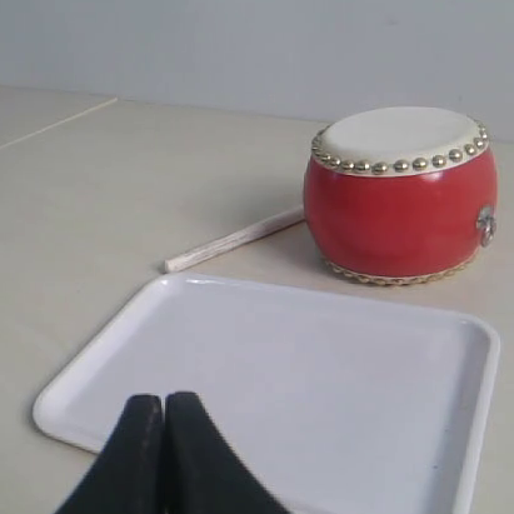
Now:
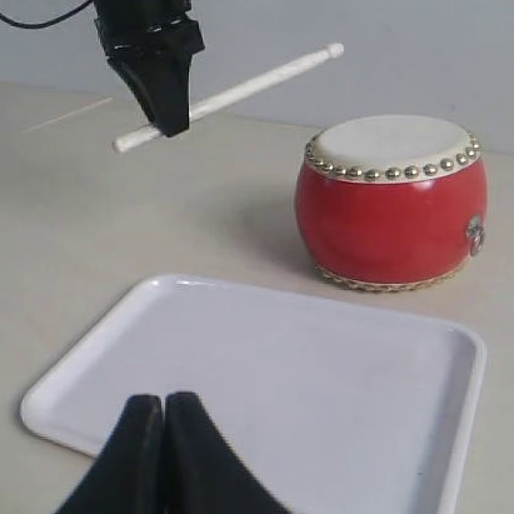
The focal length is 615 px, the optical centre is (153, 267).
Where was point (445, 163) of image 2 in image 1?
[454, 154]
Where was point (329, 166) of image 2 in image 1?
[336, 161]
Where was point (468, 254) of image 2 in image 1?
[479, 245]
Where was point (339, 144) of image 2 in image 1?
[346, 138]
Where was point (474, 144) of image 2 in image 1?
[483, 134]
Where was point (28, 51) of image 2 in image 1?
[32, 55]
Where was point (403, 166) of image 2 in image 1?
[411, 159]
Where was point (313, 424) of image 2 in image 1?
[326, 420]
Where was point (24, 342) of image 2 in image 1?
[35, 344]
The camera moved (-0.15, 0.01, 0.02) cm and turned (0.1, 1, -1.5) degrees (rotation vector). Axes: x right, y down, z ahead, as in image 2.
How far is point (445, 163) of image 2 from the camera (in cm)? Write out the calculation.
Same point in image 1: (454, 154)
Lens distortion: small
With the camera's turn undone = (454, 154) rotated by (-0.1, -1, 1.5) degrees = (444, 164)
Disparity in x = 444 − 445 = -1 px, too small to triangulate
Estimated depth ≈ 42.9 cm
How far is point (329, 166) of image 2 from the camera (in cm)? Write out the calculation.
Same point in image 1: (336, 161)
Lens distortion: small
With the camera's turn undone = (336, 161) rotated by (-0.1, -1, 1.5) degrees = (327, 167)
Disparity in x = 327 − 329 = -2 px, too small to triangulate
Estimated depth ≈ 45.6 cm
